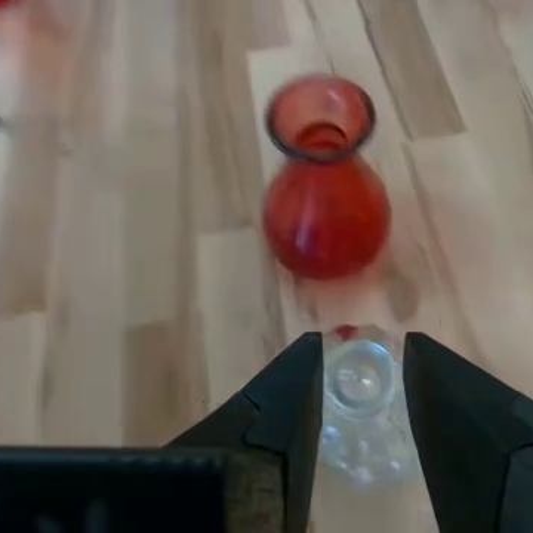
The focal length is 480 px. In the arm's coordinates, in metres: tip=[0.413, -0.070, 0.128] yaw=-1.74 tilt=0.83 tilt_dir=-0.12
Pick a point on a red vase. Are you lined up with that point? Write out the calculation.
Red vase: pixel (327, 213)
Spot straight below the gripper: (363, 426)
Gap right in the image ≈ -0.013 m
Gap up in the image ≈ 0.090 m
Image right, in the arm's axes = (cos(yaw), sin(yaw)) = (cos(-1.74), sin(-1.74)) = (-0.168, -0.986)
Image up, in the arm's axes = (-sin(yaw), cos(yaw)) = (0.986, -0.168)
Move = gap right · image right + gap up · image up = -0.013 · (-0.168, -0.986) + 0.090 · (0.986, -0.168) = (0.091, -0.002) m
Target = tip + move = (0.413, -0.070) + (0.091, -0.002) = (0.504, -0.072) m
Length of the move = √(0.091² + (-0.002)²) = 0.091 m
Lined up (within 0.02 m)? 0.091 ≥ 0.02, so no
